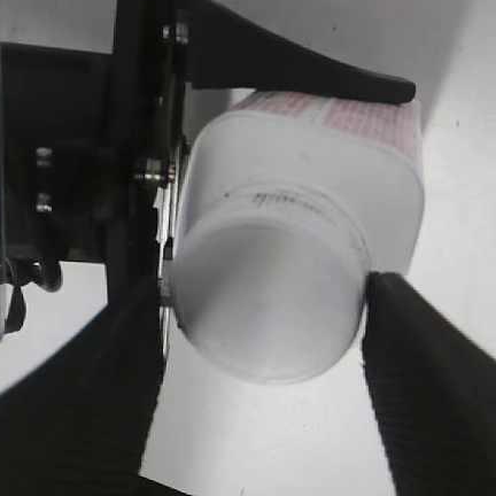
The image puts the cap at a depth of four inches.
